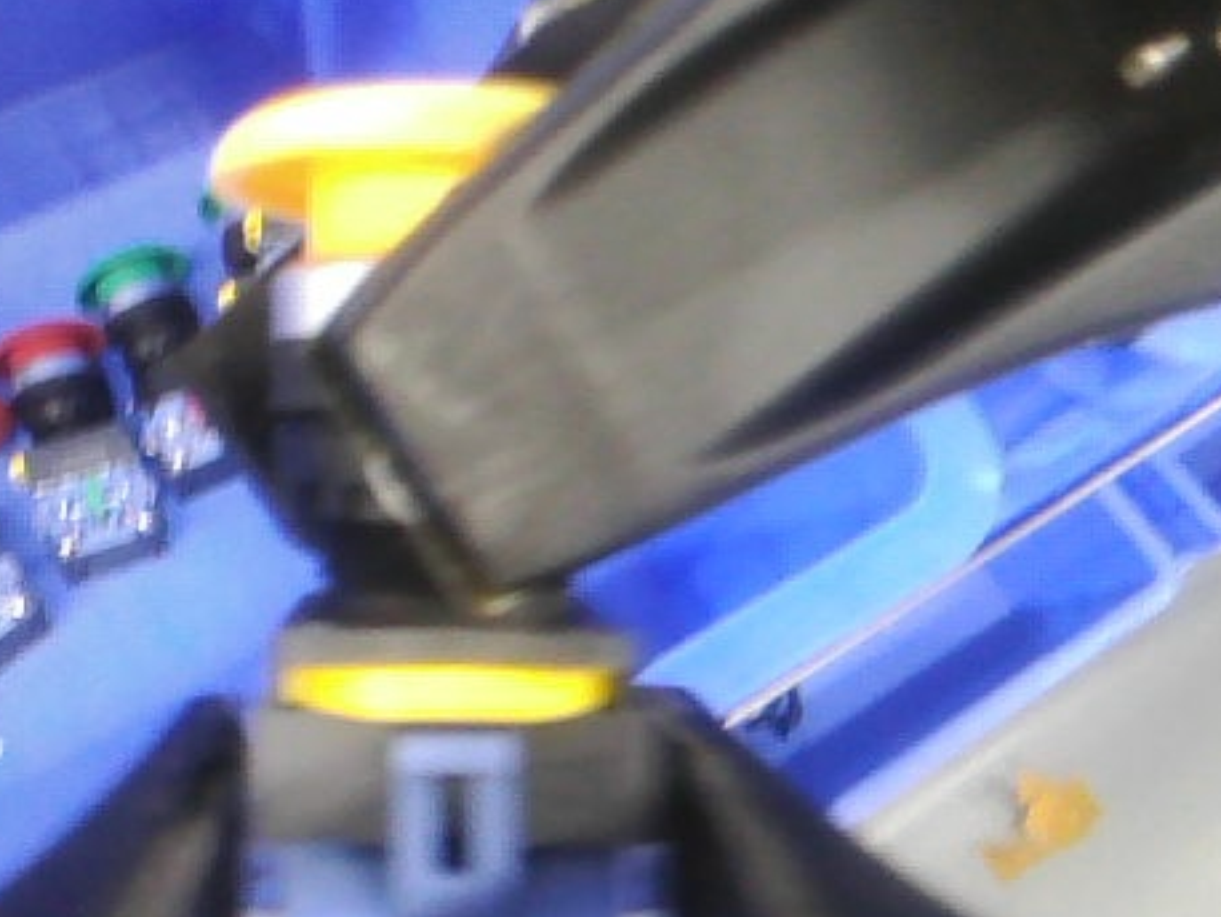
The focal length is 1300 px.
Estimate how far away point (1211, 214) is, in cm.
8.7
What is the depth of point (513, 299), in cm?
8.6
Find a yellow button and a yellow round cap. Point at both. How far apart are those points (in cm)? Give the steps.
Yellow button: at (446, 691), depth ≈ 10.0 cm
Yellow round cap: at (363, 145), depth ≈ 9.8 cm
Gap in the image plane ≈ 4.2 cm
Depth gap = 10.0 - 9.8 = 0.2 cm
Straight-line distance = √(gap in the image plane² + depth gap²) = √(4.2² + 0.2²) = 4.2 cm
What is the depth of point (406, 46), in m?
0.408
